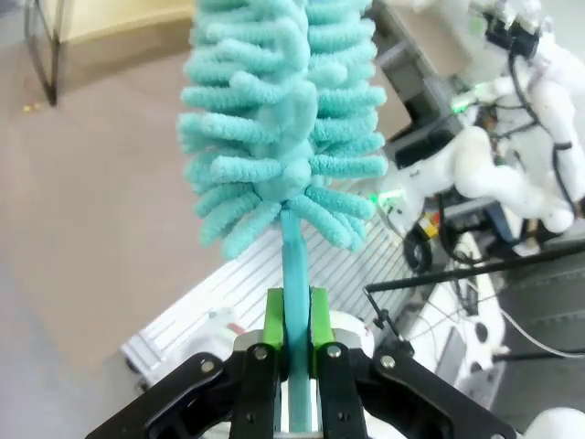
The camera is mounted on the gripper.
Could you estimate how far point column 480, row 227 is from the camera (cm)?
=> roughly 263.8 centimetres
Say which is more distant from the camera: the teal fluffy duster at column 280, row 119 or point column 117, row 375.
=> point column 117, row 375
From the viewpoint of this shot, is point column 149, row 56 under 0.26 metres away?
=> no
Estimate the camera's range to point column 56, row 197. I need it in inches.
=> roughly 16.9 inches
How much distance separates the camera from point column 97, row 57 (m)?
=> roughly 0.508 metres
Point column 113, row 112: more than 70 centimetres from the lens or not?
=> no
